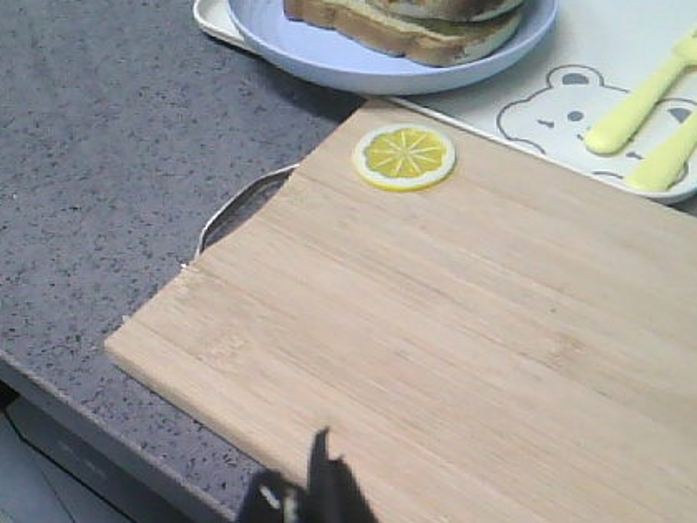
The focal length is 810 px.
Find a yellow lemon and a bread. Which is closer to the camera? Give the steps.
Yellow lemon: pixel (402, 156), depth ≈ 46.8 cm
Bread: pixel (329, 2), depth ≈ 55.2 cm
Compare the depths: 46.8 < 55.2
Closer: yellow lemon
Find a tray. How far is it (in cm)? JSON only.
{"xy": [535, 107], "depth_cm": 51.4}
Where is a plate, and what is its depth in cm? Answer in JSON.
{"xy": [284, 48], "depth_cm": 55.6}
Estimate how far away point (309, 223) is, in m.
0.444
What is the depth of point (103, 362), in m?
0.414
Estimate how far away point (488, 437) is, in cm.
35.0
